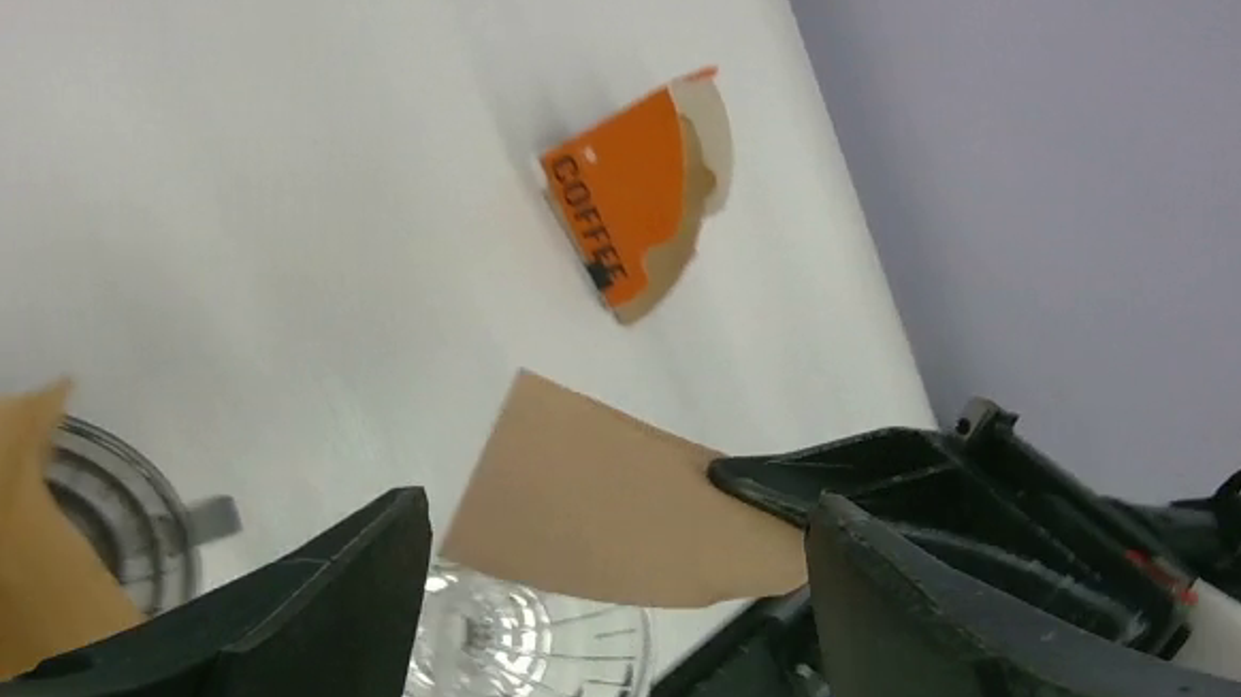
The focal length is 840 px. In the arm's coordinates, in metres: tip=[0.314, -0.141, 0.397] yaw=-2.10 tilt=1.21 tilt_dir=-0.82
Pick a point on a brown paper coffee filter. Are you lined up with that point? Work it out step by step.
Brown paper coffee filter: at (15, 591)
Spot straight below the gripper: (197, 581)
Gap right in the image ≈ -0.084 m
Gap up in the image ≈ -0.011 m
Image right, in the arm's axes = (cos(yaw), sin(yaw)) = (cos(-2.10), sin(-2.10)) = (-0.505, -0.863)
Image up, in the arm's axes = (-sin(yaw), cos(yaw)) = (0.863, -0.505)
Move = gap right × image right + gap up × image up = -0.084 × (-0.505, -0.863) + (-0.011) × (0.863, -0.505) = (0.033, 0.078) m
Target = tip + move = (0.314, -0.141) + (0.033, 0.078) = (0.347, -0.063) m
Distance to move = √(0.033² + 0.078²) = 0.085 m
Lined up (within 0.02 m)? 0.085 ≥ 0.02, so no
